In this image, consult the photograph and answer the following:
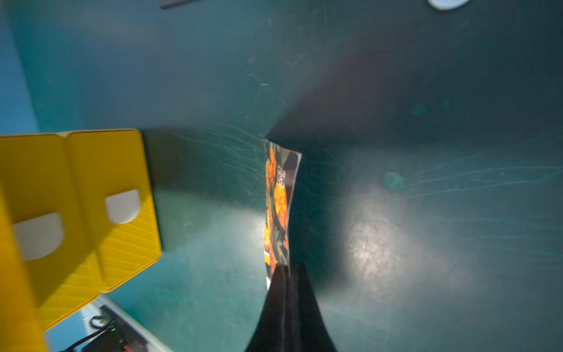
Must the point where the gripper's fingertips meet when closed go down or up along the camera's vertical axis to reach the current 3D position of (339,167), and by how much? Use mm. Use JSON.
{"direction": "up", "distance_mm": 52}

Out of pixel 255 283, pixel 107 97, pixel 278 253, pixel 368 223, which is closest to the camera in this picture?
pixel 278 253

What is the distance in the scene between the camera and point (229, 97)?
0.630 feet

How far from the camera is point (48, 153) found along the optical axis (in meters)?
0.199

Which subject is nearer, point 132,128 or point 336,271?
point 336,271

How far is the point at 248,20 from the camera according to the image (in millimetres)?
167

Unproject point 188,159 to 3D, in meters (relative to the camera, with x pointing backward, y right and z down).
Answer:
(-0.238, -0.111, -0.010)

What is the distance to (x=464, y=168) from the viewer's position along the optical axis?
0.385 ft

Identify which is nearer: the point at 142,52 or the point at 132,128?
the point at 142,52

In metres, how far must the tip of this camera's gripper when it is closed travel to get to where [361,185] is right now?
0.086

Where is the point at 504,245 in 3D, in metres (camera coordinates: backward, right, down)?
(-0.115, 0.131, 0.042)

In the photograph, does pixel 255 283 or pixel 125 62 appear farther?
pixel 125 62

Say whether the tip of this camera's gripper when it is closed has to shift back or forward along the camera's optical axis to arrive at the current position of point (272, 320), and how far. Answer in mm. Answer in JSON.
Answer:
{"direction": "back", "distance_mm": 31}

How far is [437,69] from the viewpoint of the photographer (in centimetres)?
11.5

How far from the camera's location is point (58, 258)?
8.19 inches

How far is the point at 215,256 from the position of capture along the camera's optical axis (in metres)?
0.248

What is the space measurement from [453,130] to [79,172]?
0.345 metres

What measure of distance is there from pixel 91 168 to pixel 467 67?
350mm

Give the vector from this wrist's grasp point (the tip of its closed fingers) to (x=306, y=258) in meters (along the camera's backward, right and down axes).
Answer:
(-0.087, 0.019, 0.026)

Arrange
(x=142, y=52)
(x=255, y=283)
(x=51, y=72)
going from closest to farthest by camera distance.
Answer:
(x=255, y=283)
(x=142, y=52)
(x=51, y=72)

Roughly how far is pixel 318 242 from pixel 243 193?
8.7cm

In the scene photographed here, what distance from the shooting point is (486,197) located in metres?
0.115

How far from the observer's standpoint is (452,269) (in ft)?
0.424

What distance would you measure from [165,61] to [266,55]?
0.451 feet

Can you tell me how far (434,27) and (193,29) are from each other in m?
0.203

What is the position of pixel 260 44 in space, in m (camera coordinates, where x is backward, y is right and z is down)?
(-0.166, -0.017, -0.097)

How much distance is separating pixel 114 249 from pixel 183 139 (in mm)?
163
